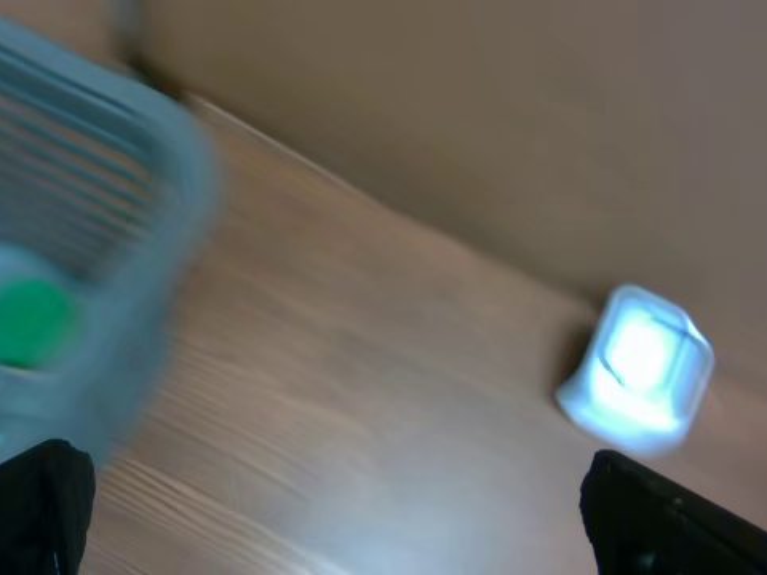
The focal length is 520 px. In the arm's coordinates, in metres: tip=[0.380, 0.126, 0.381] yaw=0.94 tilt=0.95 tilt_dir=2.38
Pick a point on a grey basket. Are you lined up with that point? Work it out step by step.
Grey basket: at (16, 166)
Spot straight below the gripper: (245, 537)
Error right in the picture ≈ -0.187 m
Error up in the picture ≈ 0.231 m
Picture right, in the arm's axes = (cos(yaw), sin(yaw)) = (cos(0.94), sin(0.94)) = (0.590, 0.808)
Picture up, in the arm's axes = (-sin(yaw), cos(yaw)) = (-0.808, 0.590)
Move = error right · picture right + error up · picture up = -0.187 · (0.590, 0.808) + 0.231 · (-0.808, 0.590) = (-0.297, -0.015) m
New position = tip + move = (0.380, 0.126) + (-0.297, -0.015) = (0.083, 0.111) m
Length of the move = √((-0.297)² + (-0.015)²) = 0.297 m
Lined up (within 0.02 m)? 0.297 ≥ 0.02, so no
